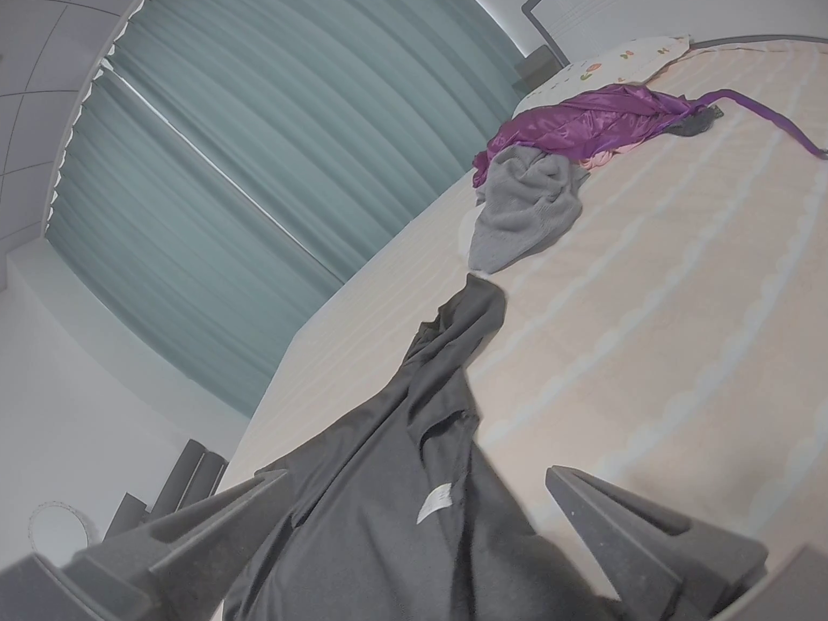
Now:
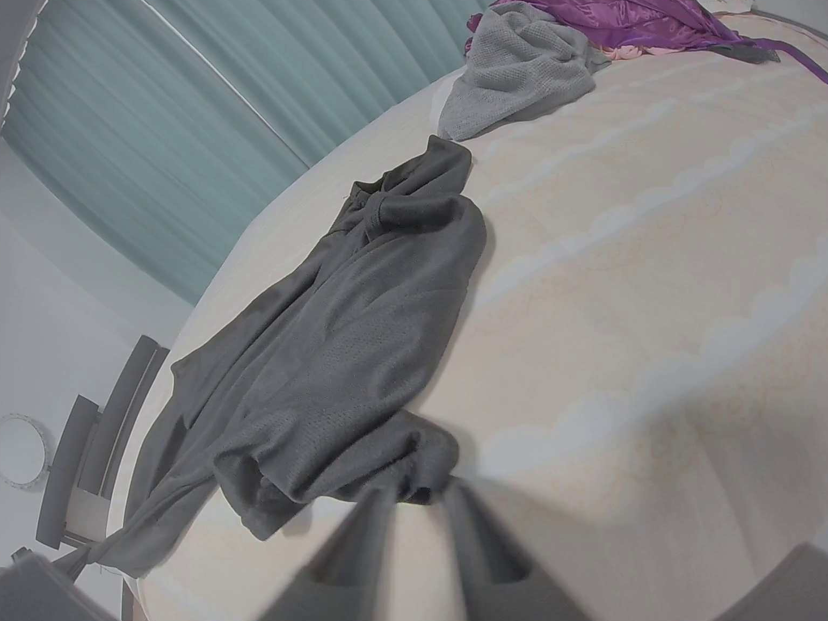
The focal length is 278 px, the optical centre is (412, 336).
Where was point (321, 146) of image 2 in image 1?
[351, 261]
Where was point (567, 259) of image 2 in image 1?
[583, 375]
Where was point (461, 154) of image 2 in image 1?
[496, 292]
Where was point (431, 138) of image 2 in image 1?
[469, 276]
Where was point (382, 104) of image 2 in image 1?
[395, 213]
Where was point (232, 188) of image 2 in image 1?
[274, 303]
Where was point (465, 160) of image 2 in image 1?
[501, 297]
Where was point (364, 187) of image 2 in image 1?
[429, 325]
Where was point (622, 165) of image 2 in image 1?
[609, 294]
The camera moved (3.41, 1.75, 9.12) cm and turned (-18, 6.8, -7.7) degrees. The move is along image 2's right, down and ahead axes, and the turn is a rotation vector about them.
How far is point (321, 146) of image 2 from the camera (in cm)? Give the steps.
In image 1: (351, 261)
Lens distortion: too large to triangulate
Estimated depth ≈ 125.9 cm
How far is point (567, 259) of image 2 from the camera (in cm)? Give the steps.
In image 1: (583, 375)
Lens distortion: too large to triangulate
Estimated depth ≈ 11.6 cm
